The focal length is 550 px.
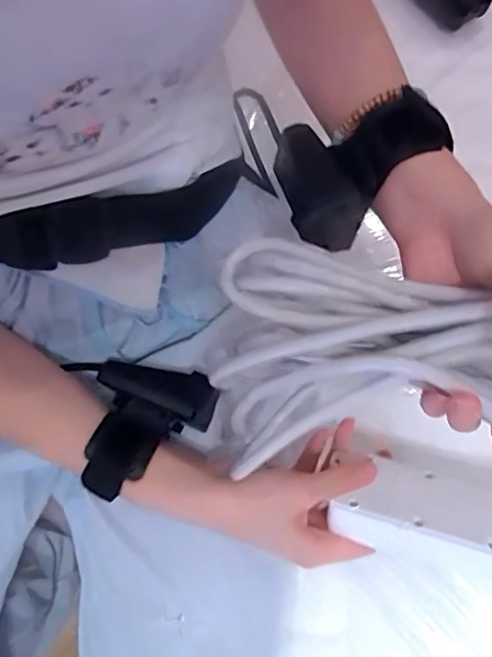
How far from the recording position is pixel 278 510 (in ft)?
1.067

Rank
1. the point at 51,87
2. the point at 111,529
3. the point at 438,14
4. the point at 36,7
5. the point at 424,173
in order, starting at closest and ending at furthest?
the point at 36,7 < the point at 51,87 < the point at 424,173 < the point at 111,529 < the point at 438,14

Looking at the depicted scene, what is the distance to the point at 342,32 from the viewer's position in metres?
0.329

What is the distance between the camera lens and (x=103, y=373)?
0.367 meters

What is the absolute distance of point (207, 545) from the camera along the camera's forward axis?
0.368 metres

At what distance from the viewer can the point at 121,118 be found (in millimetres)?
283

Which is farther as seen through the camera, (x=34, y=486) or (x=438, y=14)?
(x=438, y=14)

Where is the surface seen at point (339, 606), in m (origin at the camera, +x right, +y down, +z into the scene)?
(0.071, 0.211, 0.397)

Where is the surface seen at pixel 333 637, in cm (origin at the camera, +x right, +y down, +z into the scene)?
(6.6, 23.3, 39.3)

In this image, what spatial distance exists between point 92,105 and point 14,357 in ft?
0.516

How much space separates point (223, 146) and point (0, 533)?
12.61 inches

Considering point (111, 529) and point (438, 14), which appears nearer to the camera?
point (111, 529)

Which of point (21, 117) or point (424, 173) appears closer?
point (21, 117)

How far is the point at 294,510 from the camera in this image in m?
0.326

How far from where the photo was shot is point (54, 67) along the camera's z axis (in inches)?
9.16

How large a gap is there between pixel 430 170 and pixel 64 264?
209 mm

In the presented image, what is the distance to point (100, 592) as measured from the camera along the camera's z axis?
1.247ft

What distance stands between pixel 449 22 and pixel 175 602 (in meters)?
0.566

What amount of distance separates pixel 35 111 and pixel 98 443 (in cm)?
16.9

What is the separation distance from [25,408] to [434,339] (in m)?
0.229

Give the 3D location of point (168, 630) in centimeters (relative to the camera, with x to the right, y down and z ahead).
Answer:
(-4.9, 19.8, 35.0)

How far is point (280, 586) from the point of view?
1.233 feet

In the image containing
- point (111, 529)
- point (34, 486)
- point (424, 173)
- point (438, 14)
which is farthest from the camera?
point (438, 14)
